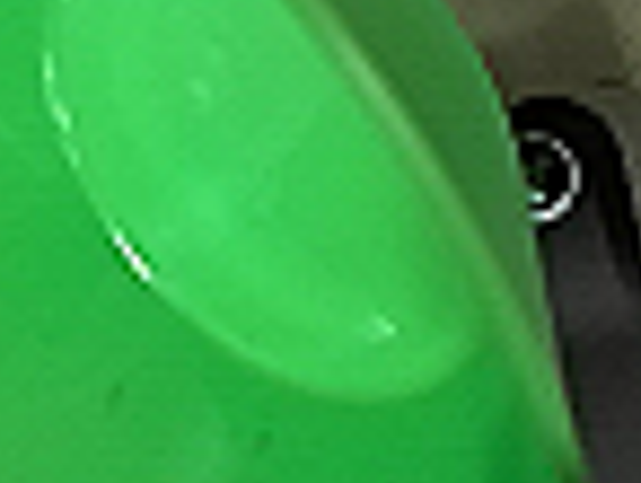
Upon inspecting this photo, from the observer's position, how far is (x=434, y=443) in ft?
0.58

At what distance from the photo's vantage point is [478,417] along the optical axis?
16.9 centimetres

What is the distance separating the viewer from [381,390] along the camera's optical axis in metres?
0.19

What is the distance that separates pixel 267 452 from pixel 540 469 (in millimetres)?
97

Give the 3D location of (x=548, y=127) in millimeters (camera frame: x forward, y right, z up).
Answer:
(472, 139, 70)

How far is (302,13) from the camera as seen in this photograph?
0.342 feet

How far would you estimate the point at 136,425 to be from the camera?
20.7cm

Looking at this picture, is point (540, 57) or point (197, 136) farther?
point (540, 57)

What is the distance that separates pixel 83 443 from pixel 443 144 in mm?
134

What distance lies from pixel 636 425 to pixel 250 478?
316 millimetres

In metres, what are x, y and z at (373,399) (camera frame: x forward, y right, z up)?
(0.193, 0.013, -0.038)

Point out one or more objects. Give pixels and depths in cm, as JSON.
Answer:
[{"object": "wide green bowl", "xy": [100, 250], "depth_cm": 21.3}]

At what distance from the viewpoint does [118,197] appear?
0.21m

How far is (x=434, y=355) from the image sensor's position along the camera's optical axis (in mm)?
184

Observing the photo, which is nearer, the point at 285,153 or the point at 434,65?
the point at 434,65

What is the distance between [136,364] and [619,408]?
1.081ft

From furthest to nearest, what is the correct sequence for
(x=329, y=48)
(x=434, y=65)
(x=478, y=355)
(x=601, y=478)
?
(x=601, y=478)
(x=478, y=355)
(x=434, y=65)
(x=329, y=48)

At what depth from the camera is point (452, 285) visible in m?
0.18
